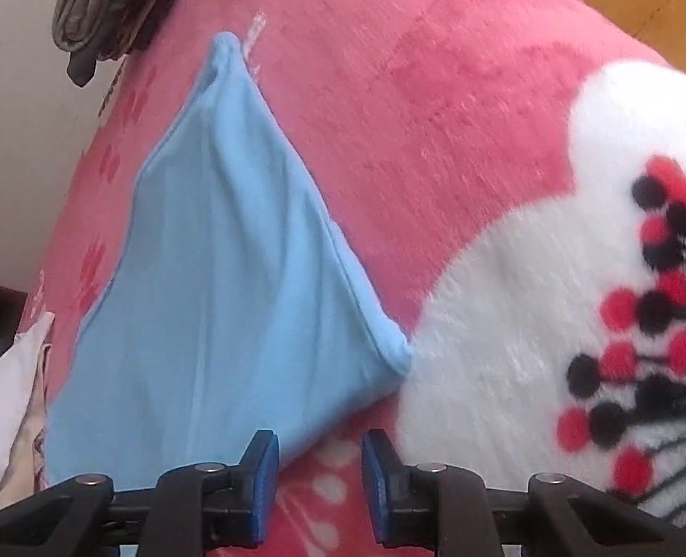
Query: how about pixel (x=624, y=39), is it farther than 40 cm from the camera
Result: No
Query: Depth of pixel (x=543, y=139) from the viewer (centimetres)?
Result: 15.4
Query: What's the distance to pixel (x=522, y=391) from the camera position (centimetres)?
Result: 13.8
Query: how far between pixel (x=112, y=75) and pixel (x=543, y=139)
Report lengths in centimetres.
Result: 169.3
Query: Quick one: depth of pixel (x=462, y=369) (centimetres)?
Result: 15.5
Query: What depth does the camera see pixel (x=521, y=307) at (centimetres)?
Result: 14.5
